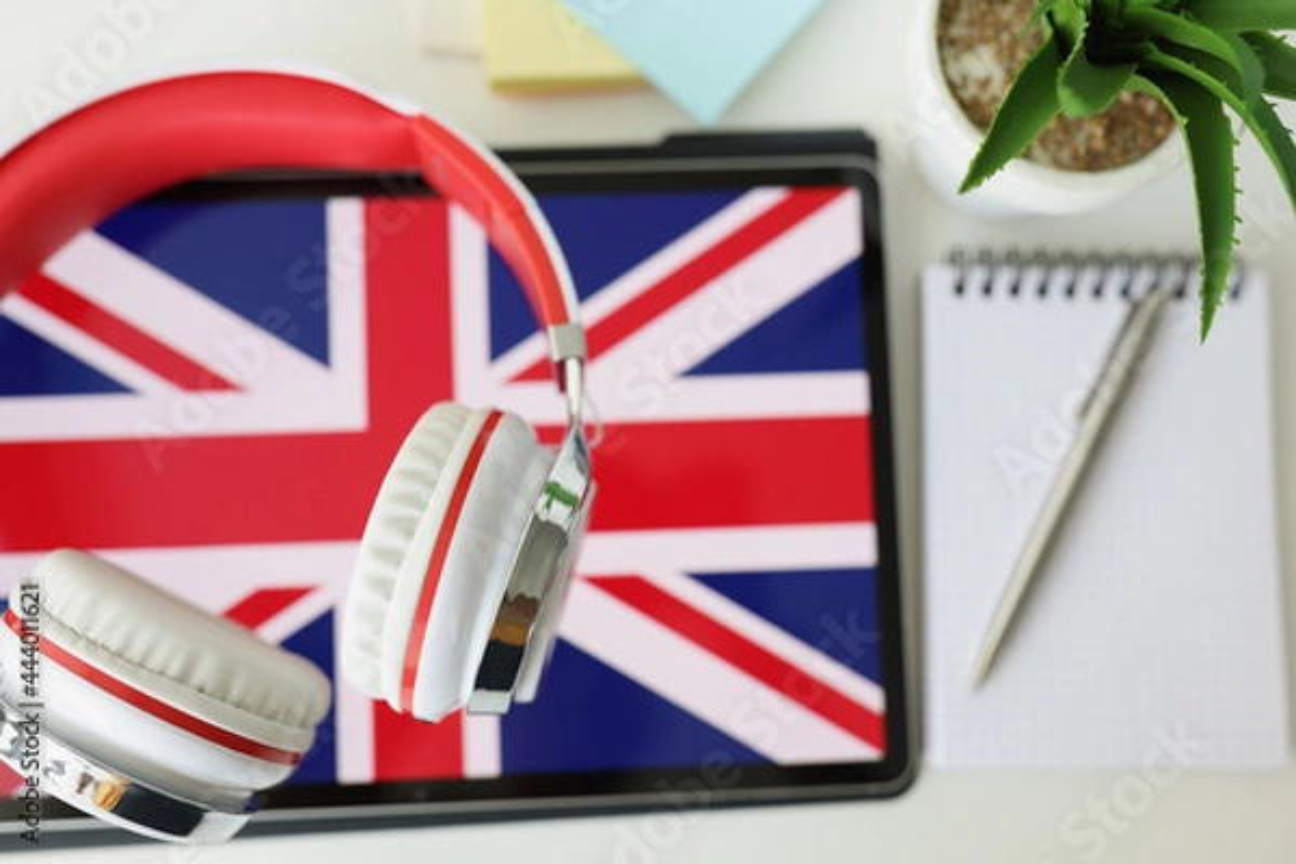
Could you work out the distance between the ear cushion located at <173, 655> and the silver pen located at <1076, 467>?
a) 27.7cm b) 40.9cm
a)

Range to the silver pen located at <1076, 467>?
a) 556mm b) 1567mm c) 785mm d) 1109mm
a)

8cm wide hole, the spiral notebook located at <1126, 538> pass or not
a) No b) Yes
a)

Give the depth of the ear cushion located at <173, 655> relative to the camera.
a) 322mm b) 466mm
b)

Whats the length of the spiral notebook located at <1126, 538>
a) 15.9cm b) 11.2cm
a)

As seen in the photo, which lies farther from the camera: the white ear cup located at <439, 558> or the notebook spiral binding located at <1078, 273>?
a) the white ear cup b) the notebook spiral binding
b)

